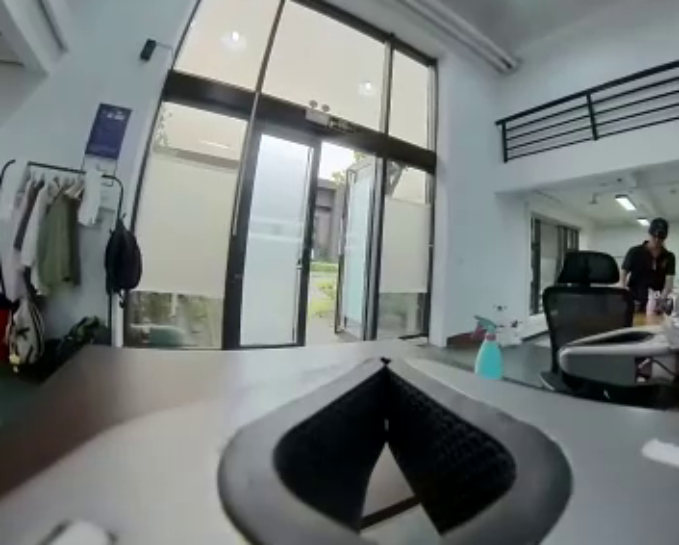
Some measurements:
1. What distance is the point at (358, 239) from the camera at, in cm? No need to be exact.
About 351 centimeters.
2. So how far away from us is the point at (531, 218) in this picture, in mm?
About 4609 millimeters.
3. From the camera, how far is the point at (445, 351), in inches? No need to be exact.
About 137 inches.
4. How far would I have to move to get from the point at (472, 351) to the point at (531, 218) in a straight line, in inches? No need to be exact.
About 118 inches.
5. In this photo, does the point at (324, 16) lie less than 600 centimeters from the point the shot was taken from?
Yes.
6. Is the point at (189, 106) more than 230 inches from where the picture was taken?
No.
